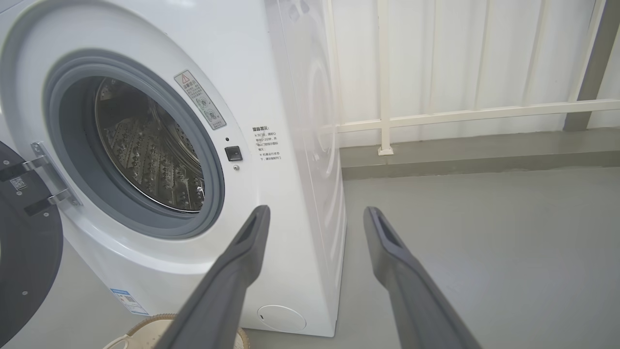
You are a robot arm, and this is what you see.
In camera coordinates, the point at (124, 197) has a depth of 18.9in.
Comparing the point at (140, 332) and the point at (556, 89), the more distant object is the point at (556, 89).
Of the two, the point at (378, 293) and the point at (497, 72), the one nearest the camera is the point at (378, 293).
With the point at (306, 267) set to zero depth, the point at (557, 138) sits at 22.0in.
The 3D distance between the point at (140, 332) and the point at (497, 72) comes to 54.2in.
Going straight from the point at (556, 89) to the point at (378, 293) covers 42.2in.
